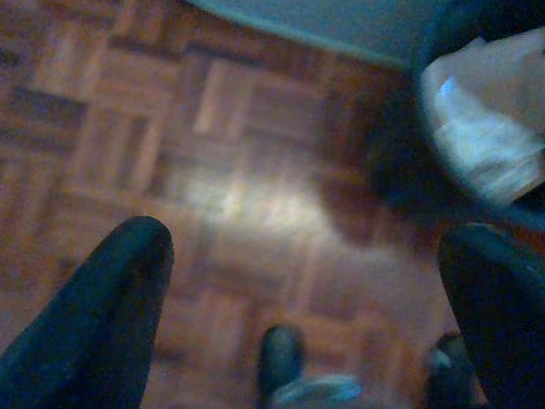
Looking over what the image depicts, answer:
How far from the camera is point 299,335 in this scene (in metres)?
0.63

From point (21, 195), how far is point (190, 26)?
0.38m

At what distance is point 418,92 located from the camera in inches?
16.55

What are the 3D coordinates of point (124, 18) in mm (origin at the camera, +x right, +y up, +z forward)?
(-241, 300, 683)

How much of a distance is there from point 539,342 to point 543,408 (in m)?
0.01

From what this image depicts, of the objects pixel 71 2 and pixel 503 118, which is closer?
pixel 503 118

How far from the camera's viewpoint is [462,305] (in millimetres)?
89

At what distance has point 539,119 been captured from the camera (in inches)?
20.45

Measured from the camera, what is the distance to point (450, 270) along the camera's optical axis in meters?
0.10

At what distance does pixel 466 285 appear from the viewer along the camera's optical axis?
87 mm

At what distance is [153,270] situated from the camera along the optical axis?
8.6 cm

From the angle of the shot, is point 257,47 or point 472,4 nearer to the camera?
point 472,4

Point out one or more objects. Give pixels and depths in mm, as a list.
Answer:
- bin (510, 96): 524 mm

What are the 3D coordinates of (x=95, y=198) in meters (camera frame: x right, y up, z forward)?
(-0.276, 0.008, 0.646)

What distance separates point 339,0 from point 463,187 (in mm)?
339

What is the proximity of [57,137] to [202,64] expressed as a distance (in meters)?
0.26

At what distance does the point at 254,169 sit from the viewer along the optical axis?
664 millimetres
